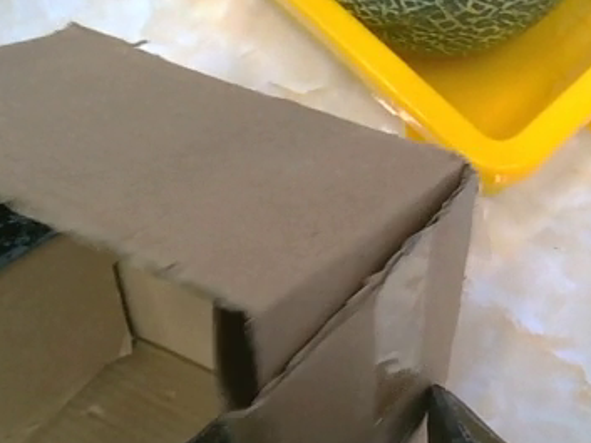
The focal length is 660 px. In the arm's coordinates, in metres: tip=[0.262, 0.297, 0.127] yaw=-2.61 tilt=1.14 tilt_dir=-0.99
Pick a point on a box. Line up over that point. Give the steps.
Box: at (251, 259)
Going straight down, the gripper lands at: (348, 405)
Offset right in the picture ≈ -0.005 m
Offset up in the picture ≈ 0.011 m
Picture right, in the arm's axes = (cos(yaw), sin(yaw)) = (cos(-2.61), sin(-2.61)) = (-0.862, -0.507)
Picture up, in the arm's axes = (-sin(yaw), cos(yaw)) = (0.507, -0.862)
Move = offset right × picture right + offset up × picture up = -0.005 × (-0.862, -0.507) + 0.011 × (0.507, -0.862) = (0.010, -0.007) m
Target = tip + move = (0.262, 0.297) + (0.010, -0.007) = (0.272, 0.290) m
Distance to move = √(0.010² + (-0.007)²) = 0.012 m
Lined up before the move (within 0.02 m)? 0.012 < 0.02, so yes
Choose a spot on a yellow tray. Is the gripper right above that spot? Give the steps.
Yellow tray: at (504, 106)
Going straight down, the gripper lands at: (348, 405)
Offset right in the picture ≈ 0.053 m
Offset up in the picture ≈ 0.142 m
Picture right, in the arm's axes = (cos(yaw), sin(yaw)) = (cos(-2.61), sin(-2.61)) = (-0.862, -0.507)
Picture up, in the arm's axes = (-sin(yaw), cos(yaw)) = (0.507, -0.862)
Move = offset right × picture right + offset up × picture up = 0.053 × (-0.862, -0.507) + 0.142 × (0.507, -0.862) = (0.026, -0.149) m
Target = tip + move = (0.262, 0.297) + (0.026, -0.149) = (0.288, 0.148) m
Distance to move = √(0.026² + (-0.149)²) = 0.151 m
Lined up (within 0.02 m)? 0.151 ≥ 0.02, so no
